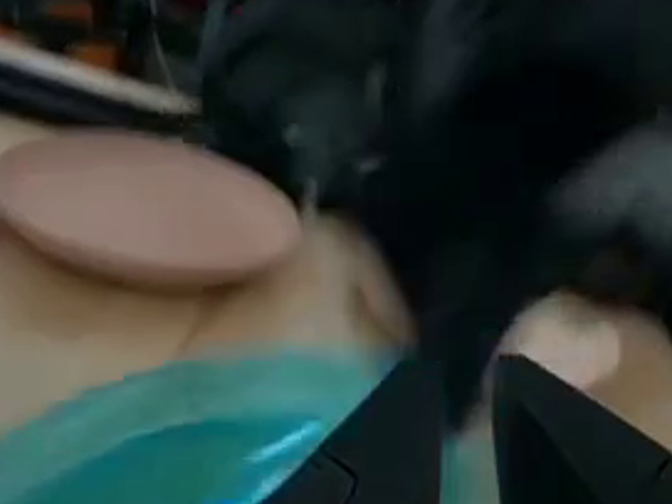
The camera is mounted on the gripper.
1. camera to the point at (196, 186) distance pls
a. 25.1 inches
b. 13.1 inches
a.
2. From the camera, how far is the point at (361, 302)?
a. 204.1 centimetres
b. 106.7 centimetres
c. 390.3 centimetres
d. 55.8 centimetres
d.
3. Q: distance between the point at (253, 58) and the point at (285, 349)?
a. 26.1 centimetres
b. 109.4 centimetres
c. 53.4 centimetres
a.
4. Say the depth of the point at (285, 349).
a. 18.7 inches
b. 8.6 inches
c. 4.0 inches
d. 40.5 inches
a.
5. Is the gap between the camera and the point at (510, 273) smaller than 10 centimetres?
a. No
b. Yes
a.
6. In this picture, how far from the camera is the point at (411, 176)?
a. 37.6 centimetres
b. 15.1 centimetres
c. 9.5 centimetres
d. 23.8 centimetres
d.
